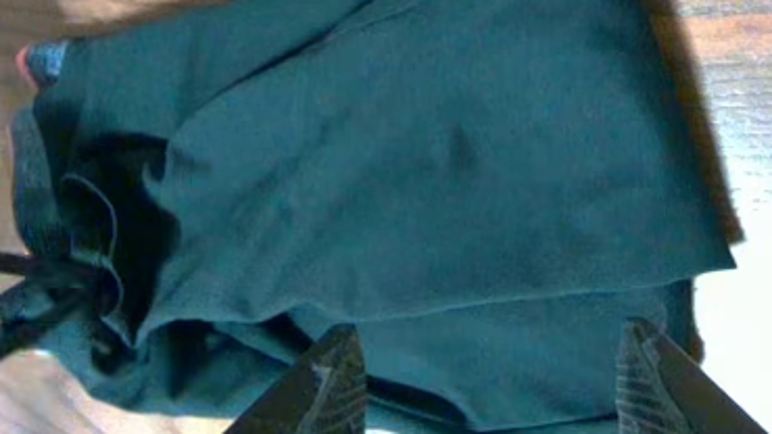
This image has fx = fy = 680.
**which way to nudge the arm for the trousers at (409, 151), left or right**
Left.

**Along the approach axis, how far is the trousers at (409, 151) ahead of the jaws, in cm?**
~18.3cm.

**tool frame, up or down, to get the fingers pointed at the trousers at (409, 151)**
Down.

